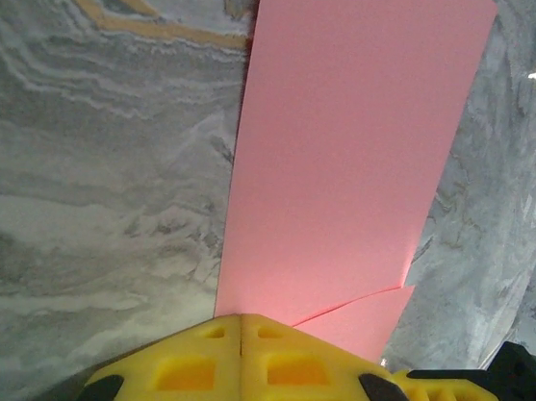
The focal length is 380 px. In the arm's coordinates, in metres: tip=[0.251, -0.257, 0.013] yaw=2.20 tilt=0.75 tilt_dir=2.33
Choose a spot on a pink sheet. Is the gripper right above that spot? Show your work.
Pink sheet: pixel (368, 48)
Going straight down, the gripper lands at: (234, 333)
Offset right in the image: about 0.040 m
Offset up in the image: about 0.066 m
Image right, in the arm's axes = (cos(yaw), sin(yaw)) = (cos(2.20), sin(2.20)) = (-0.589, 0.808)
Image up, in the arm's axes = (-sin(yaw), cos(yaw)) = (-0.808, -0.589)
Move = offset right * image right + offset up * image up = 0.040 * (-0.589, 0.808) + 0.066 * (-0.808, -0.589) = (-0.077, -0.007) m
Goal = tip + move = (0.251, -0.257) + (-0.077, -0.007) = (0.174, -0.264) m
Length of the move = sqrt((-0.077)^2 + (-0.007)^2) = 0.077 m
Lined up (within 0.02 m)? 0.077 >= 0.02, so no
